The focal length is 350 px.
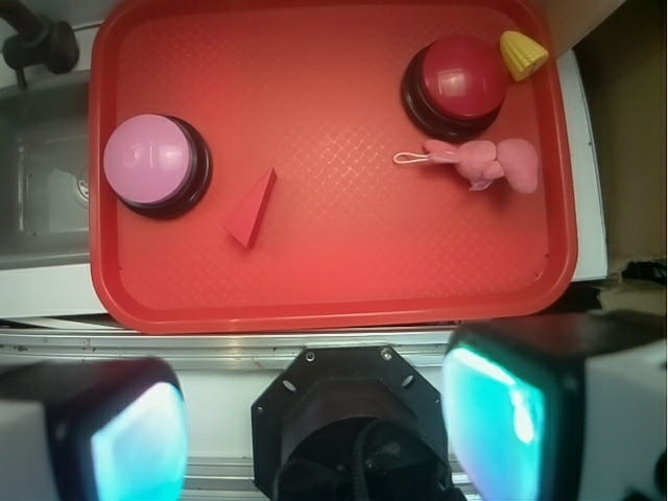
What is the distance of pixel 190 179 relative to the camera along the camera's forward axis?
0.284 metres

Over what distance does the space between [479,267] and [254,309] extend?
7.92 inches

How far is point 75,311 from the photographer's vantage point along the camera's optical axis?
11.99 inches

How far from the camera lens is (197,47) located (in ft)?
0.996

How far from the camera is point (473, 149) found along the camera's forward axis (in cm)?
27.4

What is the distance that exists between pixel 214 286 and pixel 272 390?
0.101 metres

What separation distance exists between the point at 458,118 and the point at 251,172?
180 mm

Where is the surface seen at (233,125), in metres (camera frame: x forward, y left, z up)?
(0.302, 0.074, 0.115)

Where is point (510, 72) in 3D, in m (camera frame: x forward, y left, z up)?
(0.301, -0.178, 0.168)

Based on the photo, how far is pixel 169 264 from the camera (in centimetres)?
29.8

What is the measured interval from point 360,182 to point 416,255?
0.081 meters

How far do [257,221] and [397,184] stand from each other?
4.97 inches

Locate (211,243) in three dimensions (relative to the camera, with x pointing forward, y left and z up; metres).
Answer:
(0.299, 0.092, 0.010)

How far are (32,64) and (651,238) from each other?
1.918 ft

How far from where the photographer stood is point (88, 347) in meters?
0.304

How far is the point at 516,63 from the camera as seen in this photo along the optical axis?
0.947 ft

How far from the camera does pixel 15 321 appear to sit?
306mm

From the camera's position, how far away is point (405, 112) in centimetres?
30.4
